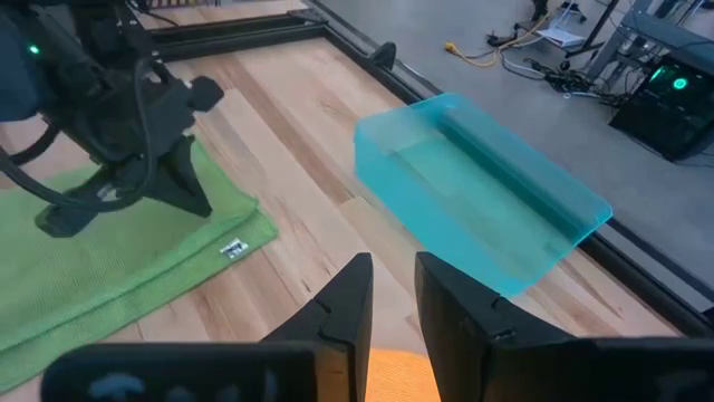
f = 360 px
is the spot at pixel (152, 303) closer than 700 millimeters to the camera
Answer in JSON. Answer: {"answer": true}
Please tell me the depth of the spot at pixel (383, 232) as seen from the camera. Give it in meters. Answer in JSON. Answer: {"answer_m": 0.407}
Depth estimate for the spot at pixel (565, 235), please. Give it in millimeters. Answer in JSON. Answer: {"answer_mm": 435}
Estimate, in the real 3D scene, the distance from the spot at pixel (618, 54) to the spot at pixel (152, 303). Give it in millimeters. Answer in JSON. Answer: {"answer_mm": 3143}
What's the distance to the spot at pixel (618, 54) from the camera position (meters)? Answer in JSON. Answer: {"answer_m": 2.486}
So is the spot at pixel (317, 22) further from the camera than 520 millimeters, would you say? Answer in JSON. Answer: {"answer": true}
